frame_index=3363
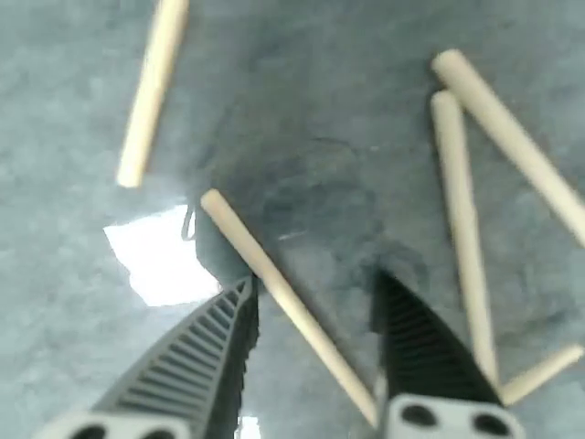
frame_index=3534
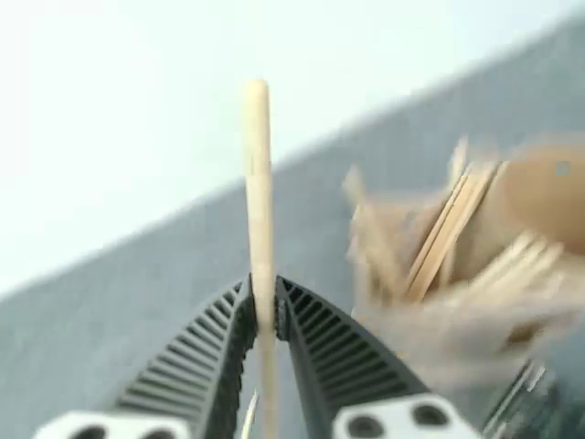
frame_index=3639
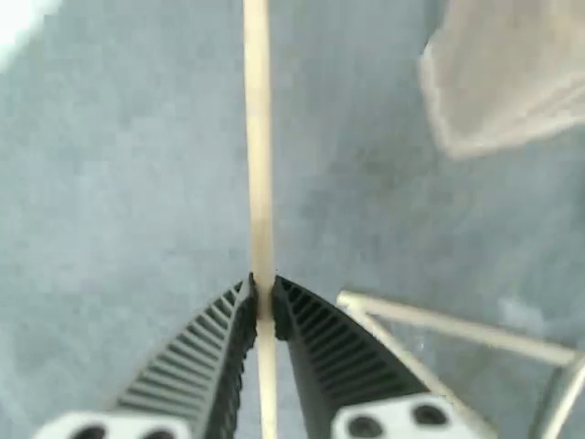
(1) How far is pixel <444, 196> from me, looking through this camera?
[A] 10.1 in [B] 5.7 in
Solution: [A]
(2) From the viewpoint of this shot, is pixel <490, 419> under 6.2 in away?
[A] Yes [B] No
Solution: [B]
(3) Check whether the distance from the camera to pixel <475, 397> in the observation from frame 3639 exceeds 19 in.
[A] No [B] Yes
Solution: [A]
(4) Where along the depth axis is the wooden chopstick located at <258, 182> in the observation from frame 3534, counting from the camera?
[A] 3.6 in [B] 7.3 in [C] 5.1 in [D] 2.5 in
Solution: [A]
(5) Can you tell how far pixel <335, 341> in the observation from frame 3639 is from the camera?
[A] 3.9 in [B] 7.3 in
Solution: [A]
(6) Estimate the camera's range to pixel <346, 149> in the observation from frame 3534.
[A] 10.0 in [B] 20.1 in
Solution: [B]
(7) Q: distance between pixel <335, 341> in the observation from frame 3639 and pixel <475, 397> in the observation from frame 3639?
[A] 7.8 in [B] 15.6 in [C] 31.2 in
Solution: [A]
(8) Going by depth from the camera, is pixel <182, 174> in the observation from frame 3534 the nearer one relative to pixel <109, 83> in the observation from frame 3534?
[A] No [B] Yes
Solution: [A]
